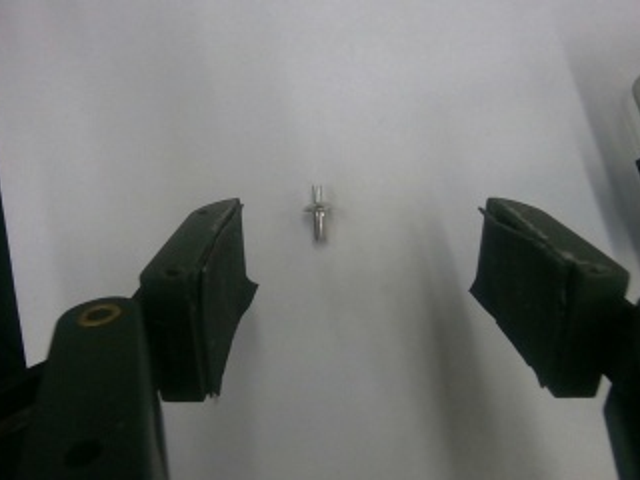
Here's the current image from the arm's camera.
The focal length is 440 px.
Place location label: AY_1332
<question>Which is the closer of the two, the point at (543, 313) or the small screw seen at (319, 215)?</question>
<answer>The point at (543, 313).</answer>
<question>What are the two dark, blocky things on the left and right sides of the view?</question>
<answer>They are the fingers of the gripper, with dark pads on them.</answer>
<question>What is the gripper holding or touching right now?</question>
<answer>Nothing</answer>
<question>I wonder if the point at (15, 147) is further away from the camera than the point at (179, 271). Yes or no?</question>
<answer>Yes.</answer>
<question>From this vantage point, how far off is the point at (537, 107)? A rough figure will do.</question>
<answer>About 13 cm.</answer>
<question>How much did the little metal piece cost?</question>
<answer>The photo can't show what the metal piece cost.</answer>
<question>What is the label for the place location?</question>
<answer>AY_1332</answer>
